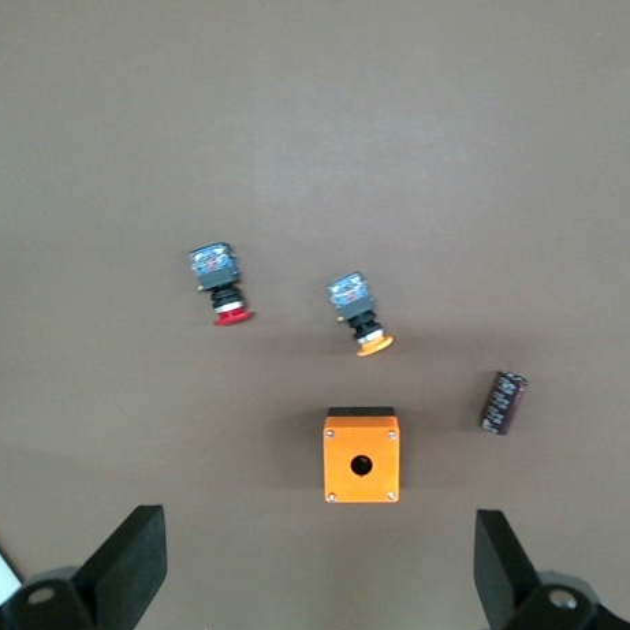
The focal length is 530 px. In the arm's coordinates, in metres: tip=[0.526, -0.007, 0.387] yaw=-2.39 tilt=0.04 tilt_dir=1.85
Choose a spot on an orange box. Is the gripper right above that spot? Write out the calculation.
Orange box: at (361, 457)
Spot straight below the gripper: (352, 333)
Error right in the picture ≈ 0.008 m
Error up in the picture ≈ -0.118 m
Picture right, in the arm's axes = (cos(yaw), sin(yaw)) = (cos(-2.39), sin(-2.39)) = (-0.731, -0.683)
Picture up, in the arm's axes = (-sin(yaw), cos(yaw)) = (0.683, -0.731)
Move = error right · picture right + error up · picture up = 0.008 · (-0.731, -0.683) + (-0.118) · (0.683, -0.731) = (-0.086, 0.081) m
Target = tip + move = (0.526, -0.007) + (-0.086, 0.081) = (0.440, 0.074) m
Length of the move = √((-0.086)² + 0.081²) = 0.118 m
Lined up (within 0.02 m)? 0.118 ≥ 0.02, so no
